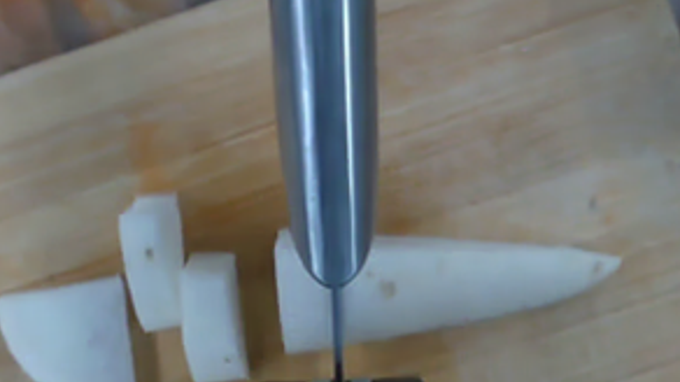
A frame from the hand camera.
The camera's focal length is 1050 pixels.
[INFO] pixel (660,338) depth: 30.5 cm
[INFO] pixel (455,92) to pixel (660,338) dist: 9.2 cm
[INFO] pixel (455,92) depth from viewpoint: 29.7 cm
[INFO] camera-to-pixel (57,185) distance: 30.5 cm
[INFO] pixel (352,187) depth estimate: 17.4 cm
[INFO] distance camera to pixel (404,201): 30.1 cm
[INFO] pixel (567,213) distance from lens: 30.1 cm
